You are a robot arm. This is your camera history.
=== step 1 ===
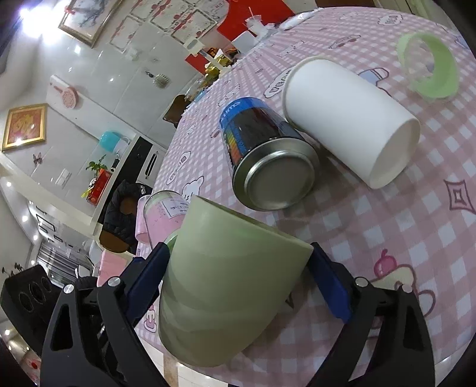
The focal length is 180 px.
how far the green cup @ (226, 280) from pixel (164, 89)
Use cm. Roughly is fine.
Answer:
Roughly 145cm
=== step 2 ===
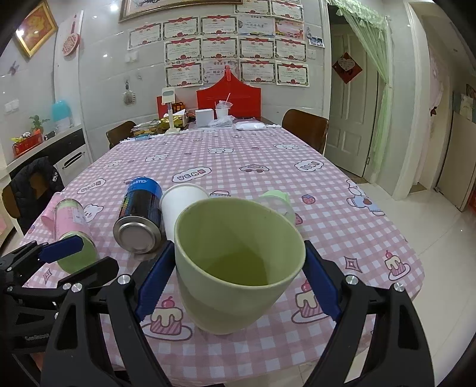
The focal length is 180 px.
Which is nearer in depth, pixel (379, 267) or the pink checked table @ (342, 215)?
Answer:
Pixel (379, 267)
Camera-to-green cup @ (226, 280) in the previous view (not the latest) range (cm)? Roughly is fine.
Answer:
Roughly 8cm
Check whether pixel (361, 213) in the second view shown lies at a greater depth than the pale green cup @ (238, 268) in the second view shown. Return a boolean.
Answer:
True
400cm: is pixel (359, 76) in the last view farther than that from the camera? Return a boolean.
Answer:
False
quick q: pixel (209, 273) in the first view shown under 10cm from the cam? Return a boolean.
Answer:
True
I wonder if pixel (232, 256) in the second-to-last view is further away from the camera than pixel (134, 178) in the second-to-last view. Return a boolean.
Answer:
False
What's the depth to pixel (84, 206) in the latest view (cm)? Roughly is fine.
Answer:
Roughly 32cm
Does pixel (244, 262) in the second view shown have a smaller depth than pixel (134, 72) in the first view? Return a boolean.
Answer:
True
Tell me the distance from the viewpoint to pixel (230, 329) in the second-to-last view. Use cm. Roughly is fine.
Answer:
Roughly 8cm
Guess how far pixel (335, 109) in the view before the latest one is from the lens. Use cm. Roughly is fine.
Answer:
Roughly 9cm
